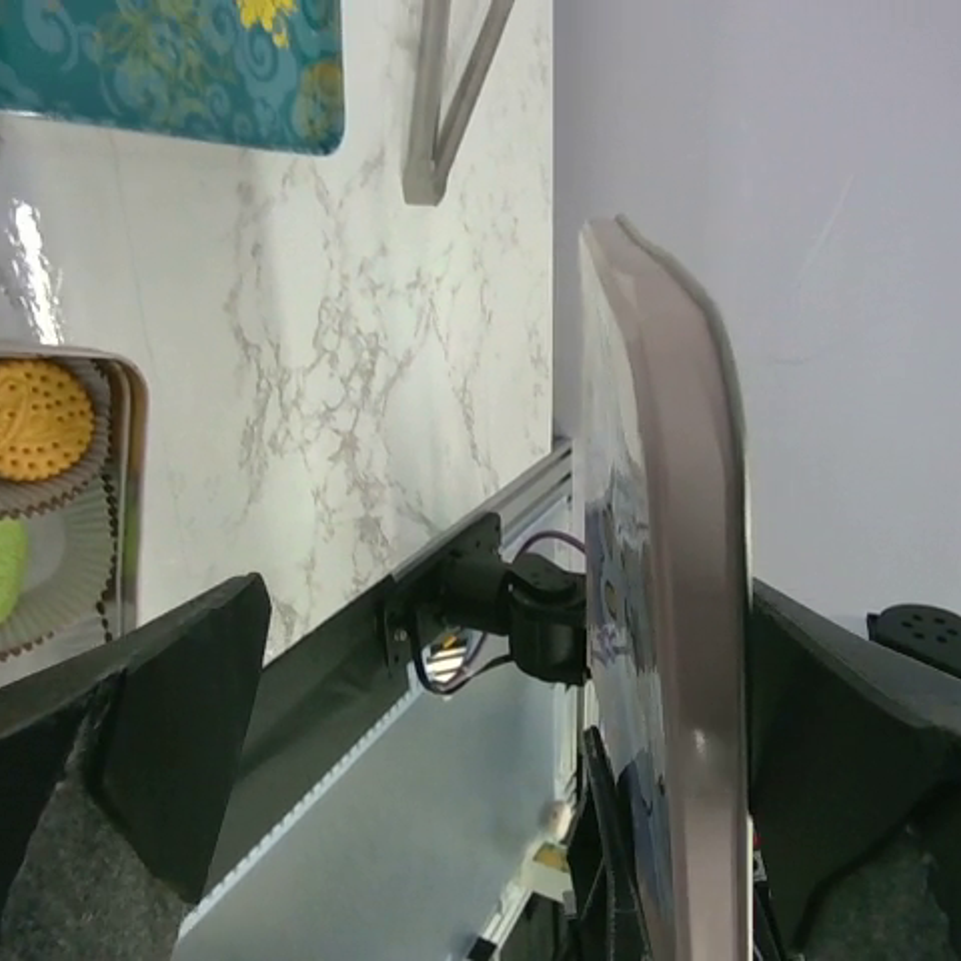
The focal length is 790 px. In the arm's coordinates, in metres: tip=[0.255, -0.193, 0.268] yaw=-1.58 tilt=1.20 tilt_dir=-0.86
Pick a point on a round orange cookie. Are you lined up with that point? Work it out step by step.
Round orange cookie: at (33, 409)
Going straight down, the gripper lands: left of the picture
Gap right in the picture ≈ 0.064 m
Gap up in the picture ≈ 0.014 m
Picture right, in the arm's axes = (cos(yaw), sin(yaw)) = (cos(-1.58), sin(-1.58)) = (-0.009, -1.000)
Picture up, in the arm's axes = (-sin(yaw), cos(yaw)) = (1.000, -0.009)
Move = gap right * picture right + gap up * picture up = 0.064 * (-0.009, -1.000) + 0.014 * (1.000, -0.009) = (0.013, -0.064) m
Target = tip + move = (0.255, -0.193) + (0.013, -0.064) = (0.268, -0.257) m
Length of the move = sqrt(0.013^2 + (-0.064)^2) = 0.065 m
Lined up (within 0.02 m)? 0.065 >= 0.02, so no
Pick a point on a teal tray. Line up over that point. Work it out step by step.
Teal tray: at (229, 71)
Going straight down, the gripper lands: left of the picture
Gap right in the picture ≈ 0.197 m
Gap up in the picture ≈ 0.172 m
Picture right, in the arm's axes = (cos(yaw), sin(yaw)) = (cos(-1.58), sin(-1.58)) = (-0.009, -1.000)
Picture up, in the arm's axes = (-sin(yaw), cos(yaw)) = (1.000, -0.009)
Move = gap right * picture right + gap up * picture up = 0.197 * (-0.009, -1.000) + 0.172 * (1.000, -0.009) = (0.170, -0.199) m
Target = tip + move = (0.255, -0.193) + (0.170, -0.199) = (0.425, -0.392) m
Length of the move = sqrt(0.170^2 + (-0.199)^2) = 0.262 m
Already lined up (within 0.02 m)? 0.262 >= 0.02, so no
